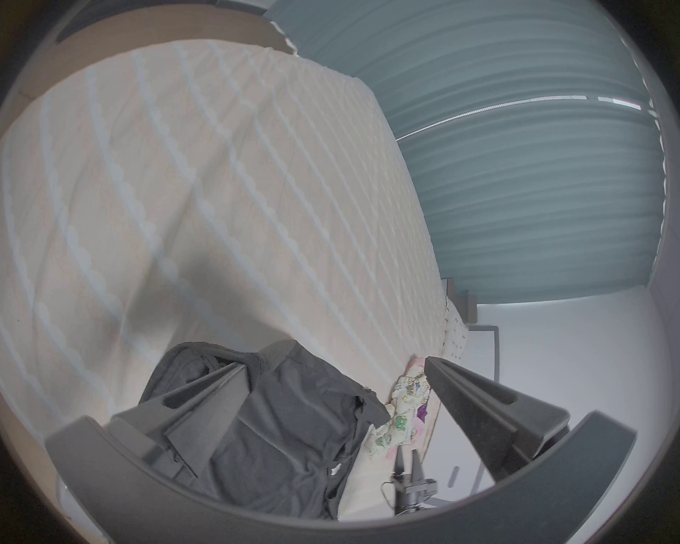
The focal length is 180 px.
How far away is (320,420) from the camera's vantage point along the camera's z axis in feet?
0.90

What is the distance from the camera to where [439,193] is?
3.948 feet

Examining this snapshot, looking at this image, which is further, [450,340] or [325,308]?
[450,340]

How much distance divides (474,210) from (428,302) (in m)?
0.86

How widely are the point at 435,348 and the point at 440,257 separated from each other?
0.89 meters

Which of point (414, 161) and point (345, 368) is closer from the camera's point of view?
point (345, 368)

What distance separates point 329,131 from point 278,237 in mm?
333

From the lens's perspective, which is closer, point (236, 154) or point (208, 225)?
point (208, 225)

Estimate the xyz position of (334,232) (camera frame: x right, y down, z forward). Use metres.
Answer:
(-0.008, -0.079, 0.366)

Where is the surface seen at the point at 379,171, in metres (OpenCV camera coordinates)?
(0.144, -0.355, 0.594)

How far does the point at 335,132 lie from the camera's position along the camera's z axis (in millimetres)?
413

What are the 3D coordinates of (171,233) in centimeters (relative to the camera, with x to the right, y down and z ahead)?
(-17.9, -4.1, 15.1)

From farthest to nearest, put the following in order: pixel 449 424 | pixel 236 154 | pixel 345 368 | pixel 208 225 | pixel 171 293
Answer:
1. pixel 449 424
2. pixel 345 368
3. pixel 236 154
4. pixel 208 225
5. pixel 171 293

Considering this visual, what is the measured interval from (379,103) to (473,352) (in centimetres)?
204.4

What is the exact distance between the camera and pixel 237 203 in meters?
0.22

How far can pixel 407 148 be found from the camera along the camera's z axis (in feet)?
3.60

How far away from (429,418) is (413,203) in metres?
1.35

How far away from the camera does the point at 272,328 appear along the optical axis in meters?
0.24

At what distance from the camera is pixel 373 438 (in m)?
0.41

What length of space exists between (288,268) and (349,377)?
0.25 metres

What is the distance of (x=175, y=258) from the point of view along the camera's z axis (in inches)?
6.14

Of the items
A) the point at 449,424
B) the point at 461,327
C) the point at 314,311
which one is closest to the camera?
the point at 314,311

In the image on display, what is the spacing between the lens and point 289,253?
0.908 feet
